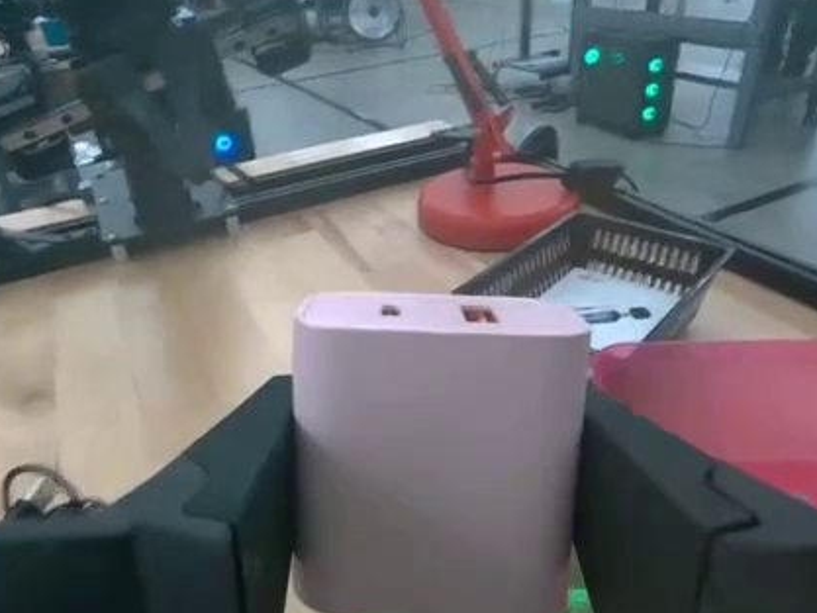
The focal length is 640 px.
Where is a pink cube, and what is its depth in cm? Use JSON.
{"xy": [441, 455], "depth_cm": 8.4}
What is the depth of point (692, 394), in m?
0.31
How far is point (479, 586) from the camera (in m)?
0.09
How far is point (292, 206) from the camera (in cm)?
66.4
